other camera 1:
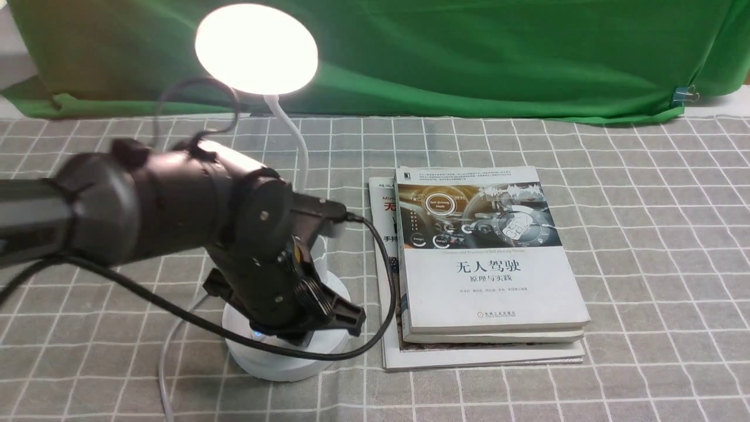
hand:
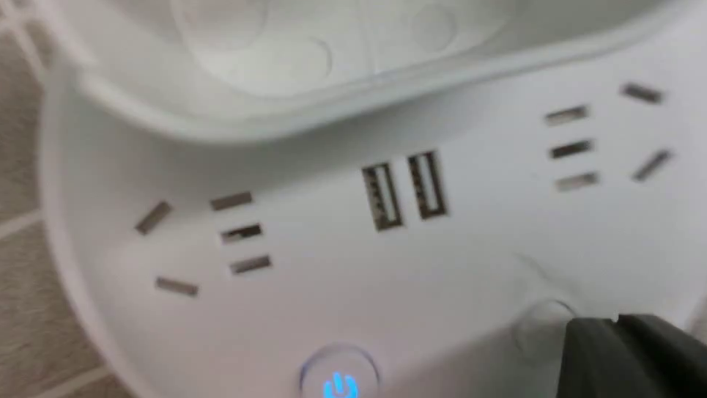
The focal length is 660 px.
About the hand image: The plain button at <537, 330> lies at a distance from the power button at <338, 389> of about 4.1 cm.
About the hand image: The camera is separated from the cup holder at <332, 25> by 12.2 cm.
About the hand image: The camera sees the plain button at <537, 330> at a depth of 13.2 cm.
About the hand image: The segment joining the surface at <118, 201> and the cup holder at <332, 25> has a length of 5.2 cm.
